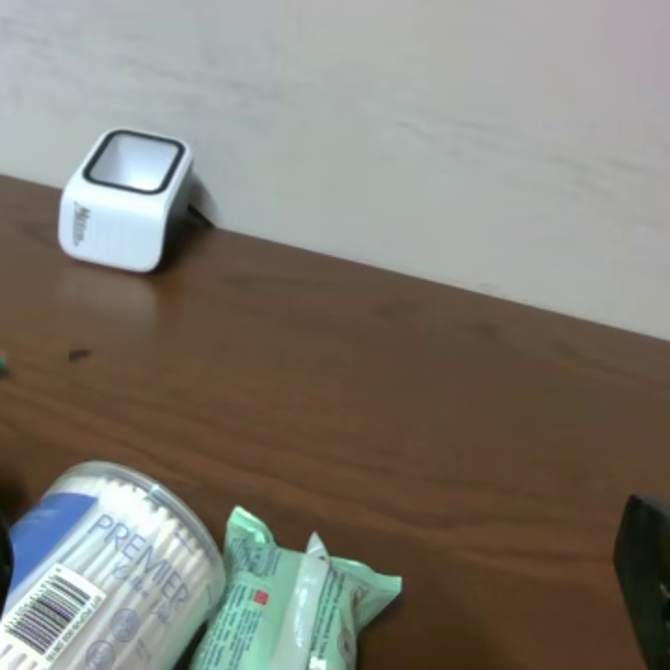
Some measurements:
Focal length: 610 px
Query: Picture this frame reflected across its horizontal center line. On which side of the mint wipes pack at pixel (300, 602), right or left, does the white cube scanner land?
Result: Left.
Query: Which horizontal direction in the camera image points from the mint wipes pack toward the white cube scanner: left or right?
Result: Left.
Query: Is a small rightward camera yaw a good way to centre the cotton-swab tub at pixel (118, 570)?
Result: No.
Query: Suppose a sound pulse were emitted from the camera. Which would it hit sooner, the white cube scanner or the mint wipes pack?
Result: The mint wipes pack.
